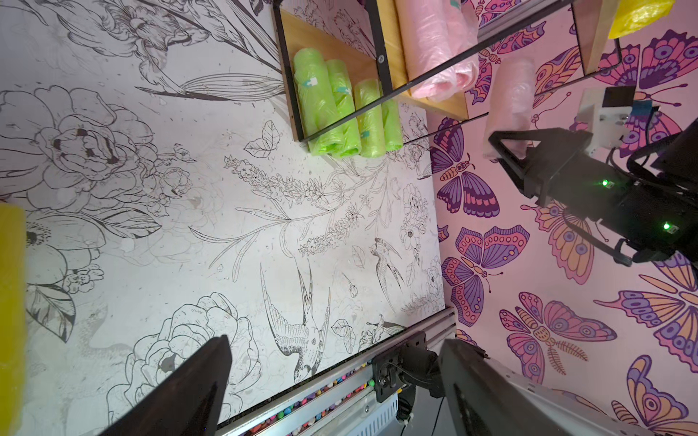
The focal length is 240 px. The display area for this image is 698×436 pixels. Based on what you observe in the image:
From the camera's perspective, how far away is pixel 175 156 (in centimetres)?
26.6

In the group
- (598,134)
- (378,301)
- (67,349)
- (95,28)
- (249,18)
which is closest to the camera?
(67,349)

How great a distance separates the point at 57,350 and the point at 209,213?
0.15 meters

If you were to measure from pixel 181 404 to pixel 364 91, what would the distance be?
0.48 meters

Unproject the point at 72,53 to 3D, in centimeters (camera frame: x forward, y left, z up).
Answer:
(21.8, 23.7, 13.4)

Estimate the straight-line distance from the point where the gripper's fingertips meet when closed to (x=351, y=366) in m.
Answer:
0.37

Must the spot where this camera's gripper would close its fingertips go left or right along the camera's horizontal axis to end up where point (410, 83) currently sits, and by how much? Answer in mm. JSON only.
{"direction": "right", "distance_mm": 78}

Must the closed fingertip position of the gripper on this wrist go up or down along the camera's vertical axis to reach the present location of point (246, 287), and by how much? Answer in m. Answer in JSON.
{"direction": "down", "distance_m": 0.035}

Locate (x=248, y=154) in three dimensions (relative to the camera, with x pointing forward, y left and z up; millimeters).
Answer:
(328, 119, 75)

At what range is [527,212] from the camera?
630 millimetres

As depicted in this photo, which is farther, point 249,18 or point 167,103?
point 249,18

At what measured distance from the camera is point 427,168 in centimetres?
73.7

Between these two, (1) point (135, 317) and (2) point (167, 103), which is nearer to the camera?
(1) point (135, 317)

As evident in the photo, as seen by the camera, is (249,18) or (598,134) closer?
(598,134)

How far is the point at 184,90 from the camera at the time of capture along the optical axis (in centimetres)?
28.1

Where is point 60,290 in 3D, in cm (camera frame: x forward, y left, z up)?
(19.5, 22.2, -5.8)

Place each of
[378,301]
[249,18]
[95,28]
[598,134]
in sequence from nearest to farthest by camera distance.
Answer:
[95,28], [598,134], [249,18], [378,301]

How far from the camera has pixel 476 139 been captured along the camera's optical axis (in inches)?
28.55

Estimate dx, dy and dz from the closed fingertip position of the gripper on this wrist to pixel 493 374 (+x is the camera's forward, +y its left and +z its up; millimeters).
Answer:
(-23, -46, 6)

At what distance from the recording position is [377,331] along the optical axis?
1.549 feet

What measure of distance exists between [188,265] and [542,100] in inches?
32.94

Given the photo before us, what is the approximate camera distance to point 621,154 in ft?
1.72

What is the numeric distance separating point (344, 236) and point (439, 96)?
0.25 m

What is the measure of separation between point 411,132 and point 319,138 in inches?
16.65

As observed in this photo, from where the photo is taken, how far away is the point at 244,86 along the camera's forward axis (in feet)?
1.10

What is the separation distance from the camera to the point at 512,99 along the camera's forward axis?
355 mm

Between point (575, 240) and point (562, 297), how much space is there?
5.05 inches
